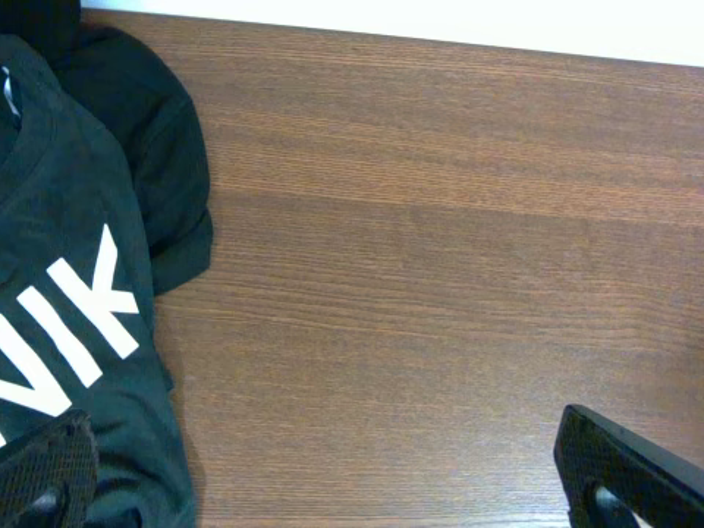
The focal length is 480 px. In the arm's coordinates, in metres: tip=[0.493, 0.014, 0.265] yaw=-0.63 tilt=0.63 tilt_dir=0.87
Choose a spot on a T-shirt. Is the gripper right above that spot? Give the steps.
T-shirt: pixel (8, 317)
Where the gripper would land: (308, 370)
Gap right in the image: about -0.215 m
Gap up in the image: about 0.035 m
Image right, in the arm's axes = (cos(yaw), sin(yaw)) = (cos(-0.63), sin(-0.63)) = (0.808, -0.589)
Image up, in the arm's axes = (-sin(yaw), cos(yaw)) = (0.589, 0.808)
Move = gap right * image right + gap up * image up = -0.215 * (0.808, -0.589) + 0.035 * (0.589, 0.808) = (-0.153, 0.155) m
Goal = tip + move = (0.493, 0.014) + (-0.153, 0.155) = (0.340, 0.169) m
Distance to move = sqrt((-0.153)^2 + 0.155^2) = 0.218 m
Lined up (within 0.02 m)? 0.218 >= 0.02, so no
